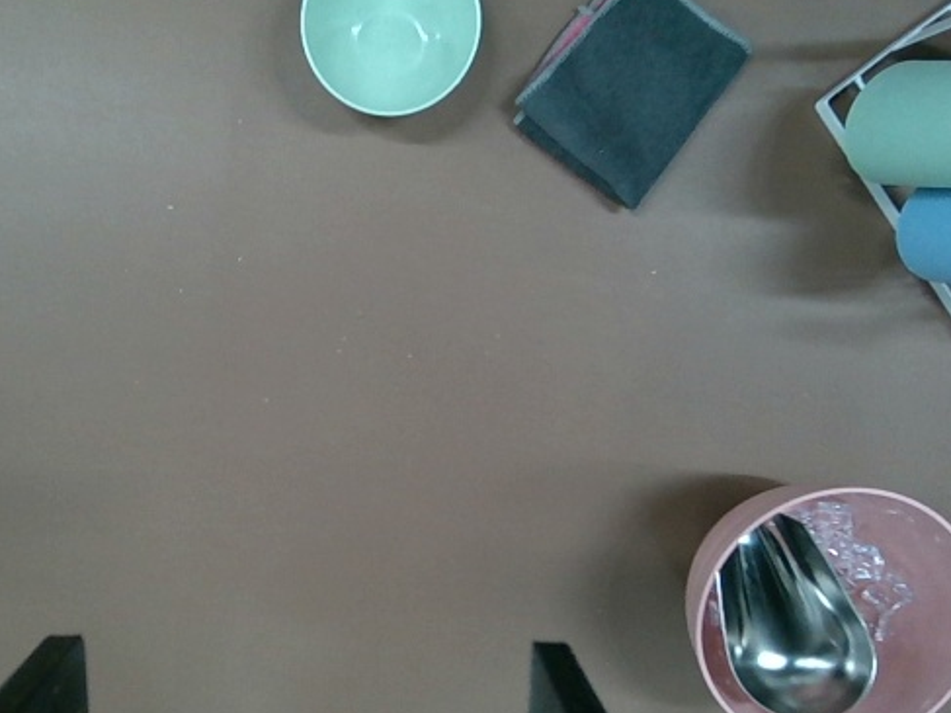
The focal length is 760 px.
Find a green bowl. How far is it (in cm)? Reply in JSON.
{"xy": [391, 0], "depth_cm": 53.4}
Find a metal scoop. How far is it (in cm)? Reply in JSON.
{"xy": [795, 633], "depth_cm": 55.6}
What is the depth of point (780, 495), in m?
0.534
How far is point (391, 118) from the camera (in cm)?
56.2
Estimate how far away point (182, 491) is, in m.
0.614
